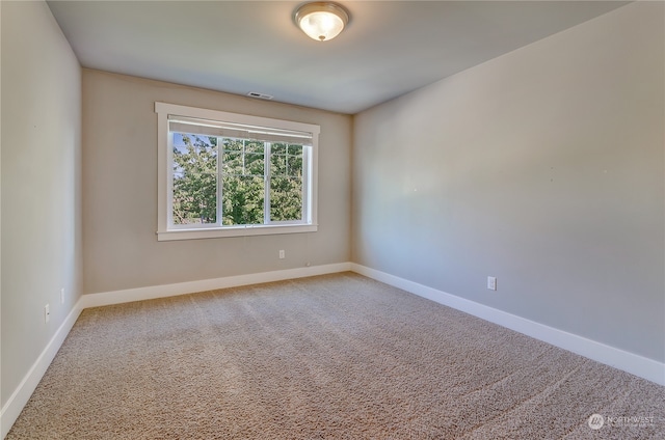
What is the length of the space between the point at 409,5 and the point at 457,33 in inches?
22.7

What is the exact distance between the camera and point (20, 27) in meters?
1.75

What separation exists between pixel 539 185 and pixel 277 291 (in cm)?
295

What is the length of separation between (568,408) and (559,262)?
3.80ft

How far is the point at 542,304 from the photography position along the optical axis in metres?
2.64

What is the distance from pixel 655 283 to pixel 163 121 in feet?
14.8

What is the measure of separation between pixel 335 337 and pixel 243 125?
282 centimetres

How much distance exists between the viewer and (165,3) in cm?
212

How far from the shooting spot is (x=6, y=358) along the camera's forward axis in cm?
158

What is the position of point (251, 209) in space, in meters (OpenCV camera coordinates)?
(-1.07, -0.15, 4.23)

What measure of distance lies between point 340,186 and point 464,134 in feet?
6.89

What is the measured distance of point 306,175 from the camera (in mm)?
4652

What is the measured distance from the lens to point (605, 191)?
7.41ft

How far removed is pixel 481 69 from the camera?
9.93 feet

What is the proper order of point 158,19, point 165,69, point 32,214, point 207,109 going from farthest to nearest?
point 207,109, point 165,69, point 158,19, point 32,214

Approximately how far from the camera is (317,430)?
1.57 metres

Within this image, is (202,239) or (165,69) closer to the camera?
(165,69)

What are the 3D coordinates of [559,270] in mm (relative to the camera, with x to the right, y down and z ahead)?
(1810, 402, 2533)

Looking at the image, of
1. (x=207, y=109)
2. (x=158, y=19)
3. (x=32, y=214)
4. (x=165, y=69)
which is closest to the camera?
(x=32, y=214)

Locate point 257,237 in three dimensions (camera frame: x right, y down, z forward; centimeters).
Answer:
(-100, 23, 424)

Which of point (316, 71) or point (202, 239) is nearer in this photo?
point (316, 71)

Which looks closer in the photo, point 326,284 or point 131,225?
point 131,225

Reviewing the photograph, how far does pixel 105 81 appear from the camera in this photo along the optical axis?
3266 mm
